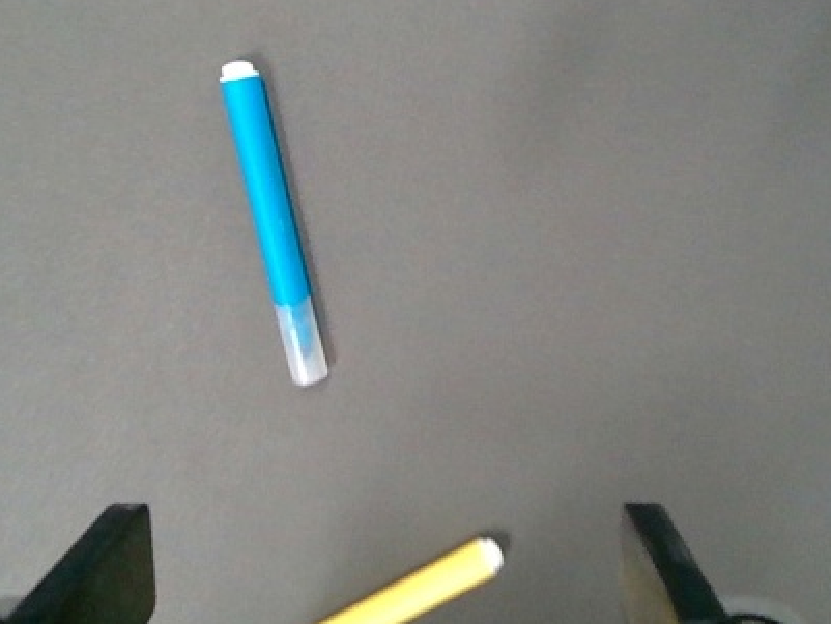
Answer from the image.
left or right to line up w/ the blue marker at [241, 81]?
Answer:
Left.
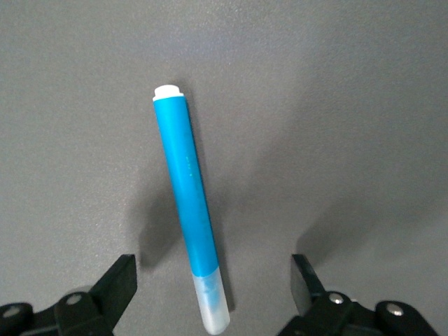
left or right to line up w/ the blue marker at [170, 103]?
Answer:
Left.
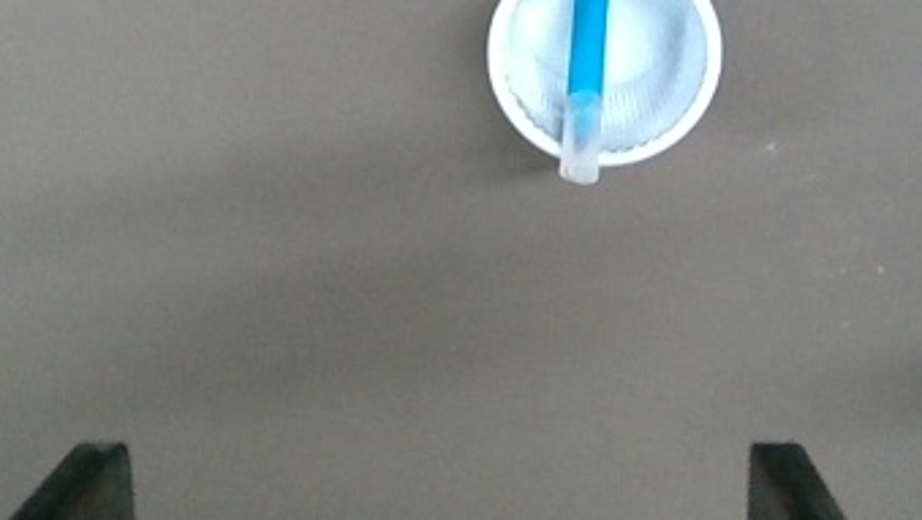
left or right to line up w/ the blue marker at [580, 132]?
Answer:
Right.
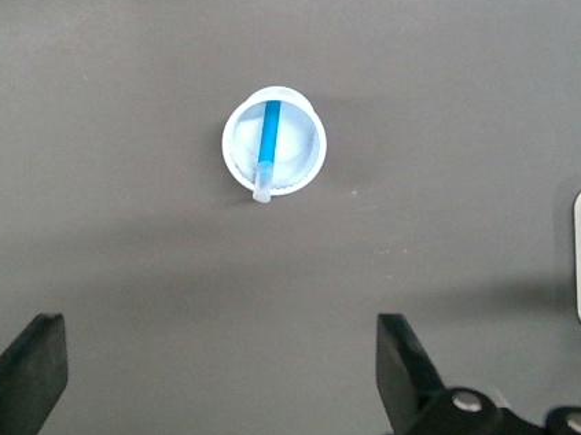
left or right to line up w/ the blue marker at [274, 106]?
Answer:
Right.
